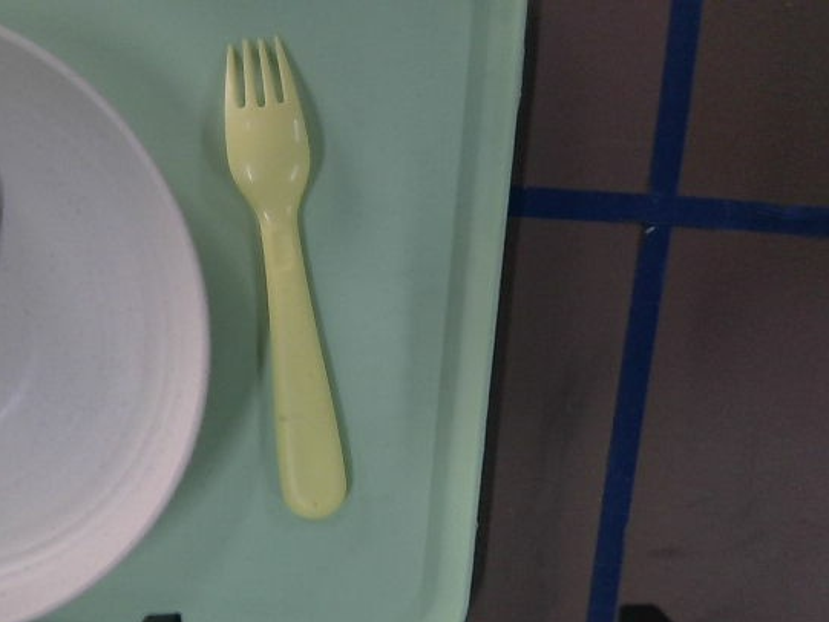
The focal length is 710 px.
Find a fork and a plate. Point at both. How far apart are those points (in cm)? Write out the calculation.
Fork: pixel (267, 141), depth ≈ 22.4 cm
Plate: pixel (69, 405), depth ≈ 24.1 cm
Gap across the image ≈ 10.8 cm
Depth gap = 24.1 - 22.4 = 1.7 cm
Distance = sqrt(gap across the image^2 + depth gap^2) = sqrt(10.8^2 + 1.7^2) = 10.9 cm
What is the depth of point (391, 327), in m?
0.239
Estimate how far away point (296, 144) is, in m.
0.225
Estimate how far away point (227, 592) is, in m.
0.250
